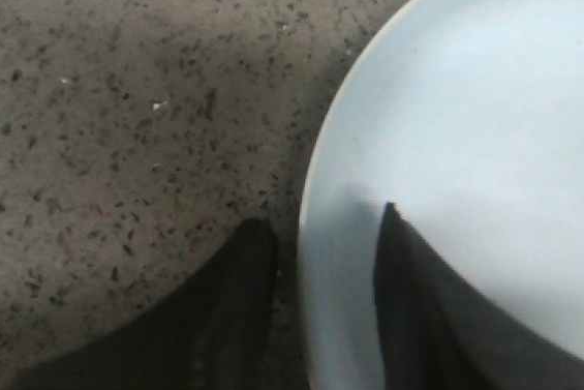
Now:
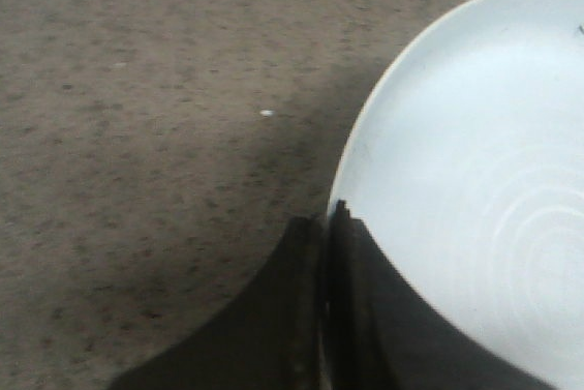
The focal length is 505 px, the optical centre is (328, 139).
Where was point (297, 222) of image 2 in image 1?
on the gripper
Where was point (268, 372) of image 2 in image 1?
on the gripper
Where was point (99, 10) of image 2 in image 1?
out of view
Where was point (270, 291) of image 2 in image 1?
on the gripper
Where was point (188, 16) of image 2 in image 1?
out of view
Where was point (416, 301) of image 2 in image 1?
on the gripper
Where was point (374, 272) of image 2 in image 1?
on the gripper
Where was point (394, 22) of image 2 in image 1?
out of view
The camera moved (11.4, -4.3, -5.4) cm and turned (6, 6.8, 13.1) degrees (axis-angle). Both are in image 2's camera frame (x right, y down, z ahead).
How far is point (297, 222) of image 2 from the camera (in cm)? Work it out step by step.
In image 1: it moves with the camera, so can't triangulate
Depth ≈ 11.9 cm
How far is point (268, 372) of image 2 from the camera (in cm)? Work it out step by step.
In image 1: it moves with the camera, so can't triangulate
Depth ≈ 6.0 cm
